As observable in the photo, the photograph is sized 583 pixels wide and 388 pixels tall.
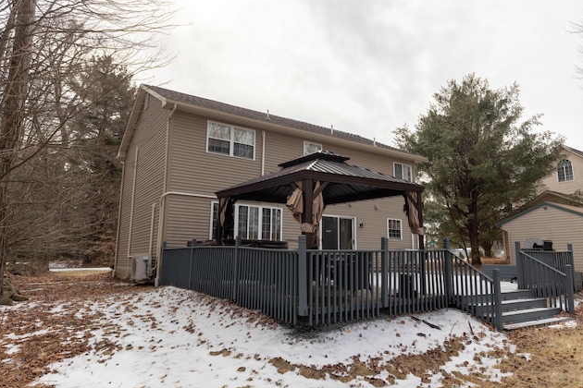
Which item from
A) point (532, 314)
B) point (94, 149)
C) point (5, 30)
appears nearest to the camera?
point (5, 30)

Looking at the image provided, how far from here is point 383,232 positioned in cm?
1609

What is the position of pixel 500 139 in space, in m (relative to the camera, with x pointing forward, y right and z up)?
(19.05, 11.67, 3.07)

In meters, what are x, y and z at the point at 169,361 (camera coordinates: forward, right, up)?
(4.96, -1.77, -2.44)

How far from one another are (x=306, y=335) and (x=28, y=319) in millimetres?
6143

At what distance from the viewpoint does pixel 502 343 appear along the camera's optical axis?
19.4 ft

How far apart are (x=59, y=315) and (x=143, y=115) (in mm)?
9938

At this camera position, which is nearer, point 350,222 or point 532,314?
point 532,314

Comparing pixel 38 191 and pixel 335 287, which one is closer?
pixel 335 287

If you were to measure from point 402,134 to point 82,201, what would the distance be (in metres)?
20.0

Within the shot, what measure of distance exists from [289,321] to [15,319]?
613cm

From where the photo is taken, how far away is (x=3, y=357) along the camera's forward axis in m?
5.09

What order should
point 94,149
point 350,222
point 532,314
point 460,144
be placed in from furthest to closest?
point 460,144 → point 350,222 → point 532,314 → point 94,149

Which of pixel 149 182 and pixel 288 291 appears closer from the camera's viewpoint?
pixel 288 291

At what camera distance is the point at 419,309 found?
665cm

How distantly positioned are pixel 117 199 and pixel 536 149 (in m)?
23.2

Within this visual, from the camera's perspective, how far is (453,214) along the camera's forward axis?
816 inches

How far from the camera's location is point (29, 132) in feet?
13.2

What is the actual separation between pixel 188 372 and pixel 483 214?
1987 cm

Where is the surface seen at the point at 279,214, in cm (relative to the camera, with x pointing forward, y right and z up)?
(1327, -45, -81)

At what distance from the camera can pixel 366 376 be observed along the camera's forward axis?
14.6ft

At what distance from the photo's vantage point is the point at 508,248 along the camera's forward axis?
63.2 feet

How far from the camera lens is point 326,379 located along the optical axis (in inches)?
171
